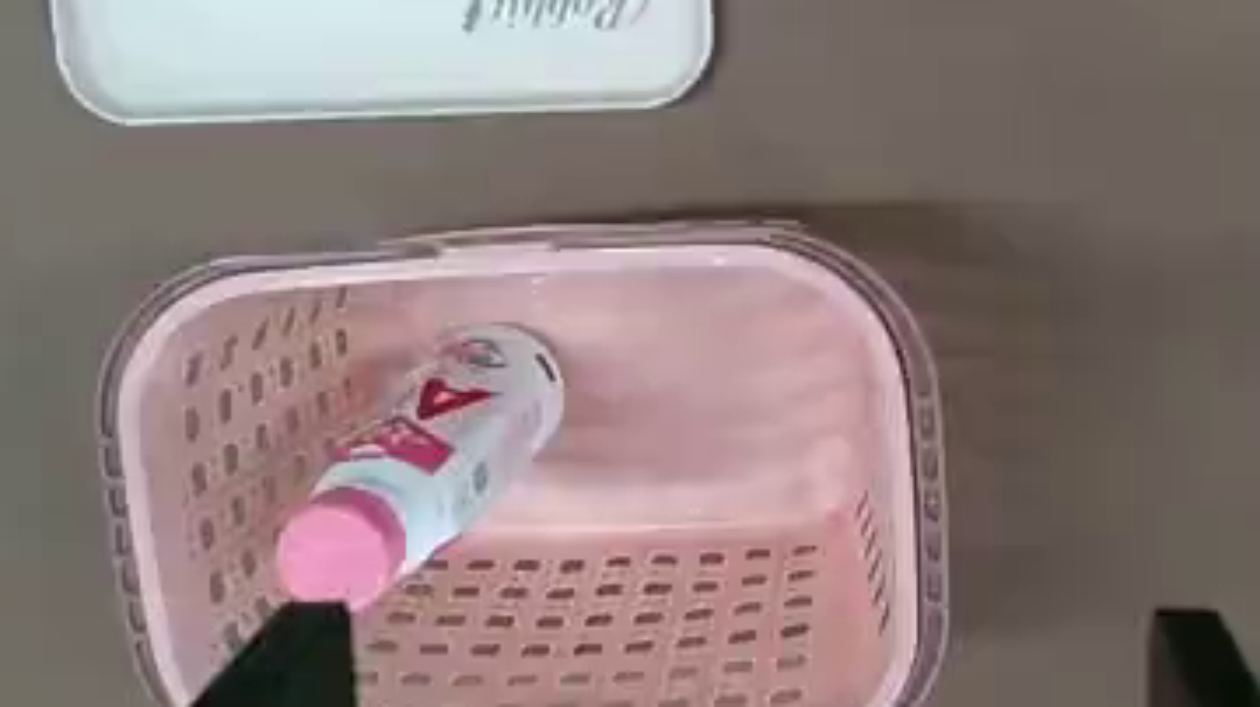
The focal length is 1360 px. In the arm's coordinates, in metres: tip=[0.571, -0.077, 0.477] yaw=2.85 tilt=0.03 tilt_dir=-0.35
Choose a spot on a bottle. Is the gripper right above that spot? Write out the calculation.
Bottle: at (411, 484)
Spot straight below the gripper: (859, 167)
Error right in the image ≈ -0.156 m
Error up in the image ≈ -0.096 m
Image right, in the arm's axes = (cos(yaw), sin(yaw)) = (cos(2.85), sin(2.85)) = (-0.958, 0.287)
Image up, in the arm's axes = (-sin(yaw), cos(yaw)) = (-0.287, -0.958)
Move = error right * image right + error up * image up = -0.156 * (-0.958, 0.287) + (-0.096) * (-0.287, -0.958) = (0.177, 0.047) m
New position = tip + move = (0.571, -0.077) + (0.177, 0.047) = (0.748, -0.030) m
Distance to move = sqrt(0.177^2 + 0.047^2) = 0.183 m
Lined up (within 0.02 m)? 0.183 >= 0.02, so no
